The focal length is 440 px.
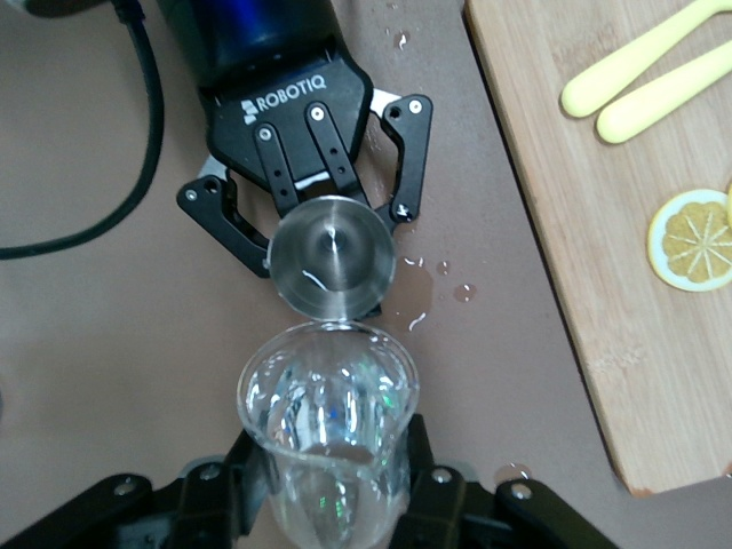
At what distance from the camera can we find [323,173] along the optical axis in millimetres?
175

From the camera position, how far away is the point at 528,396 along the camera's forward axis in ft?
0.970

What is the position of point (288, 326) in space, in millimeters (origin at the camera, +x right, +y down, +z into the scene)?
(-55, 35, 305)

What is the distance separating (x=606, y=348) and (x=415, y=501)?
214mm

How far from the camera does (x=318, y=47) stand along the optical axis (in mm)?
163

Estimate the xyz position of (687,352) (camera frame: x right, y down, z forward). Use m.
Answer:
(0.194, 0.047, 0.266)

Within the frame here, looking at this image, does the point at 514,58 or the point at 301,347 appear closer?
the point at 301,347

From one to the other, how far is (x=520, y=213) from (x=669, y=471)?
0.617 feet

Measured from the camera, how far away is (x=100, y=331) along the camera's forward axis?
1.045 feet

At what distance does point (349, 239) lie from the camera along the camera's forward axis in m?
0.159

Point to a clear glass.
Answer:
[328,395]

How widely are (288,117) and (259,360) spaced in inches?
3.66

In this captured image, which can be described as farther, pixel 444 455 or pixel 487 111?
pixel 444 455

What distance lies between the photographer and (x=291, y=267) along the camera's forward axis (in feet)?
0.530

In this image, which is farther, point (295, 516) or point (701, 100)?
point (701, 100)

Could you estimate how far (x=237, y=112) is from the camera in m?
0.171

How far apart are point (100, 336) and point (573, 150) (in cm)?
34.2

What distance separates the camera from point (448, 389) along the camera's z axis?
0.300 metres

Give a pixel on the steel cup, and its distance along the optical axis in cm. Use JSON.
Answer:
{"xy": [332, 254], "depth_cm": 16.1}
